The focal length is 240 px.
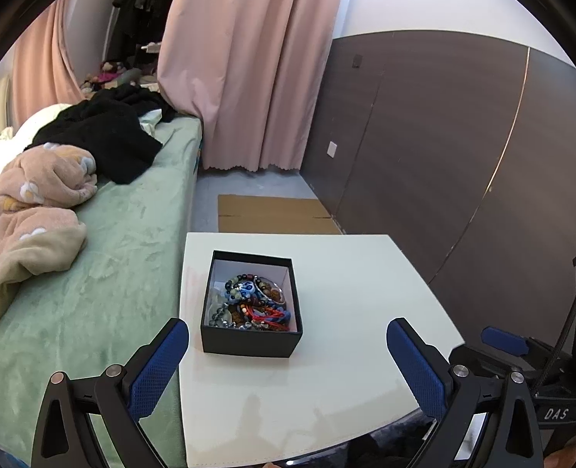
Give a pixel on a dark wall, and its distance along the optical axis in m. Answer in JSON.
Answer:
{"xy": [457, 155], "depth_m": 0.638}

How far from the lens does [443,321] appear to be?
13.48 inches

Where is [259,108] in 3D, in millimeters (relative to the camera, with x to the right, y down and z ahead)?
(-186, -842, 1425)

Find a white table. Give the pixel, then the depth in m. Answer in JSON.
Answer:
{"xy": [354, 290], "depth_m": 0.375}

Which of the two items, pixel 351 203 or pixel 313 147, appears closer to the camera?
pixel 351 203

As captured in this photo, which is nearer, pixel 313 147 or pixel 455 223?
pixel 455 223

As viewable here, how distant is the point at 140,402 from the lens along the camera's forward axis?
5.3 cm

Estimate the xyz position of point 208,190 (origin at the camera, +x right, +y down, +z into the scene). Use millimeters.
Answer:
(-514, -285, 1464)

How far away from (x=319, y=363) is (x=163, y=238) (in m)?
0.325

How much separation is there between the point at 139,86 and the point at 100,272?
1.166 metres

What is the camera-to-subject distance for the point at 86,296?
0.781ft

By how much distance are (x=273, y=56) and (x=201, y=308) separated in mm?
1566

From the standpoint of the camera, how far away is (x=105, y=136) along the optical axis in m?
0.508

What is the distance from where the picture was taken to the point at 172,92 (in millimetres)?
1081

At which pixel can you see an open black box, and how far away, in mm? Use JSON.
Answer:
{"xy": [251, 342], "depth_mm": 229}

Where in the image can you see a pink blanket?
(26, 221)

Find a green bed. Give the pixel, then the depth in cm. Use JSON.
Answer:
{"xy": [129, 252], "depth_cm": 32.9}

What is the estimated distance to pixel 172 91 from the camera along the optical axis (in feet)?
3.540

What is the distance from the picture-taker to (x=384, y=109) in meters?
0.975

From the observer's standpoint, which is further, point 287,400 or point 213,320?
point 213,320

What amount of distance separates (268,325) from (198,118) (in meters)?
1.373

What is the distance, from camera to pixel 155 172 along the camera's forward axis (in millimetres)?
590
